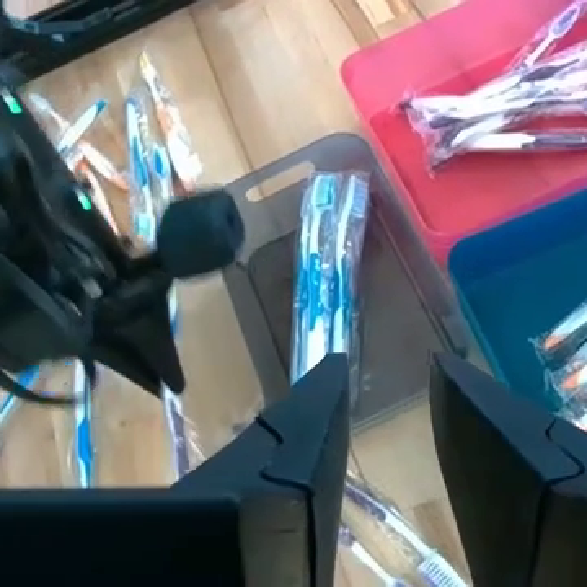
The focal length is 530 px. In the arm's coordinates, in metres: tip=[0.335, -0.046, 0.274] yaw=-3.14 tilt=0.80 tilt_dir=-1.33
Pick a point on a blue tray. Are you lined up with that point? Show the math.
Blue tray: at (532, 266)
Where the gripper would land if it went straight down: (464, 476)
Offset right in the image ≈ 0.061 m
Offset up in the image ≈ 0.150 m
Image right, in the arm's axes = (cos(yaw), sin(yaw)) = (cos(-3.14), sin(-3.14)) = (-1.000, -0.002)
Image up, in the arm's axes = (-sin(yaw), cos(yaw)) = (0.002, -1.000)
Move = offset right · image right + offset up · image up = 0.061 · (-1.000, -0.002) + 0.150 · (0.002, -1.000) = (-0.061, -0.150) m
Target = tip + move = (0.335, -0.046) + (-0.061, -0.150) = (0.274, -0.196) m
Length of the move = √((-0.061)² + (-0.150)²) = 0.162 m
Lined up (within 0.02 m)? 0.162 ≥ 0.02, so no
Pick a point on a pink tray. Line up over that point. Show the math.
Pink tray: at (452, 51)
Where the gripper would land if it went straight down: (464, 476)
Offset right in the image ≈ 0.018 m (measured parallel to the ground, though from here the point appears left of the landing spot)
Offset up in the image ≈ 0.340 m
Image right, in the arm's axes = (cos(yaw), sin(yaw)) = (cos(-3.14), sin(-3.14)) = (-1.000, -0.002)
Image up, in the arm's axes = (-sin(yaw), cos(yaw)) = (0.002, -1.000)
Move = offset right · image right + offset up · image up = 0.018 · (-1.000, -0.002) + 0.340 · (0.002, -1.000) = (-0.017, -0.340) m
Target = tip + move = (0.335, -0.046) + (-0.017, -0.340) = (0.318, -0.386) m
Length of the move = √((-0.017)² + (-0.340)²) = 0.340 m
Lined up already (within 0.02 m)? 0.340 ≥ 0.02, so no
